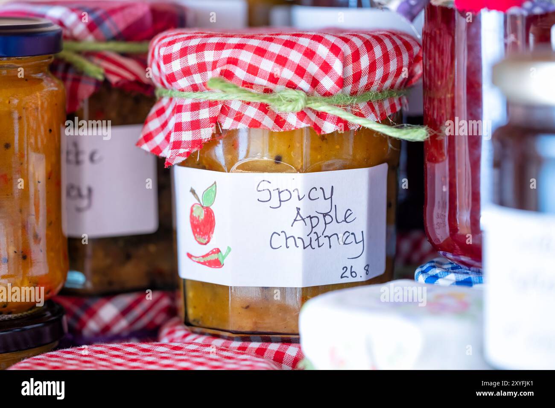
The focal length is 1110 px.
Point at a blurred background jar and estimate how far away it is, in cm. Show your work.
Position in the image: (116, 200)
Edges: (107, 84), (122, 290)
Size in pixels = √((122 - 107)² + (290 - 84)²) = 207 px
True size ≈ 8.3 cm
Depth = focal length · true size / size in pixels = 1110 · 8.3 / 207 = 44.5 cm
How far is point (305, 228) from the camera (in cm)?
38.5
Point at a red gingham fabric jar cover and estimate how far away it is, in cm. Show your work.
Position in the image: (268, 76)
Edges: (155, 105), (421, 58)
Size in pixels = √((421 - 155)² + (105 - 58)²) = 270 px
True size ≈ 9.1 cm
Depth = focal length · true size / size in pixels = 1110 · 9.1 / 270 = 37.4 cm
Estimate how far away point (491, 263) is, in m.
0.310
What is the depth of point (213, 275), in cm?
39.8
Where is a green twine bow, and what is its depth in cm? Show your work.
Position in the image: (305, 102)
Edges: (158, 88), (427, 129)
Size in pixels = √((427 - 158)² + (129 - 88)²) = 272 px
True size ≈ 9.0 cm
Depth = focal length · true size / size in pixels = 1110 · 9.0 / 272 = 36.7 cm
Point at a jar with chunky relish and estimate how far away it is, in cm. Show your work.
Position in the image: (278, 169)
Edges: (254, 333), (299, 33)
Size in pixels = √((299 - 254)² + (333 - 33)²) = 303 px
True size ≈ 10.5 cm
Depth = focal length · true size / size in pixels = 1110 · 10.5 / 303 = 38.5 cm
